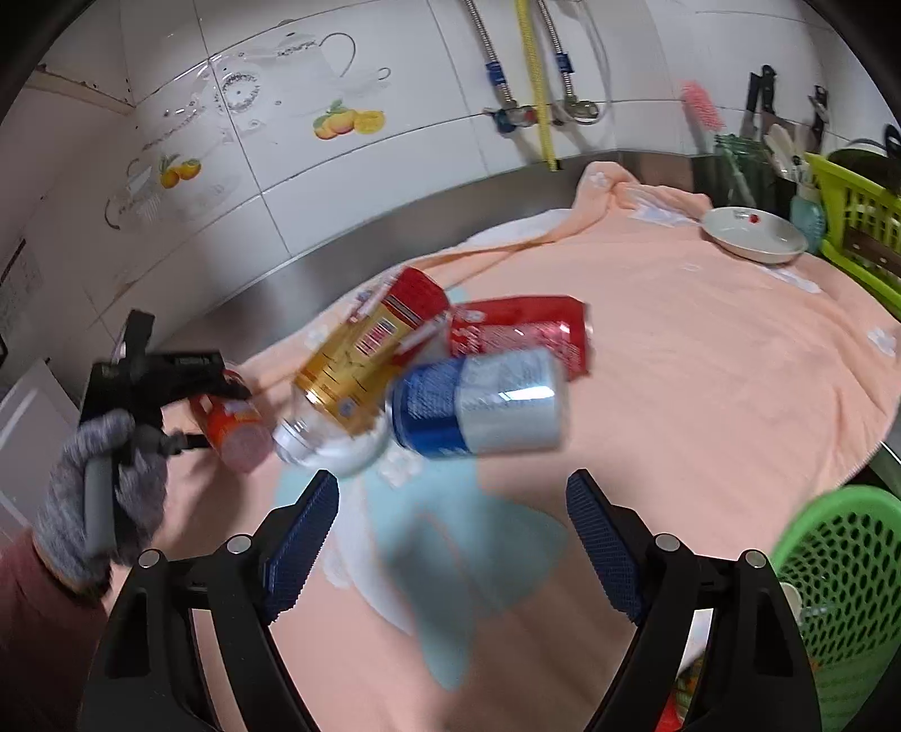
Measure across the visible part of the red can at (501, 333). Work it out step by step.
Real size ~ 10.4 cm
Endpoints: (449, 330), (589, 339)
Apparent size = sqrt((589 - 449)**2 + (339 - 330)**2) = 140 px
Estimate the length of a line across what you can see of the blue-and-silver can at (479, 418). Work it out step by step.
Real size ~ 6.3 cm
Endpoints: (475, 356), (482, 454)
Apparent size = sqrt((482 - 475)**2 + (454 - 356)**2) = 98 px
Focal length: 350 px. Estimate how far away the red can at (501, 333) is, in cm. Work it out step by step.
Distance from the camera = focal length * real size / apparent size = 350 * 10.4 / 140 = 26.0 cm
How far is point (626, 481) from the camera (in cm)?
18.7
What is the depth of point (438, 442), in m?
0.215
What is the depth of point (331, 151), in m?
0.375
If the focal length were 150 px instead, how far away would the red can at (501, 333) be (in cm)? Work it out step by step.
Distance from the camera = focal length * real size / apparent size = 150 * 10.4 / 140 = 11.1 cm
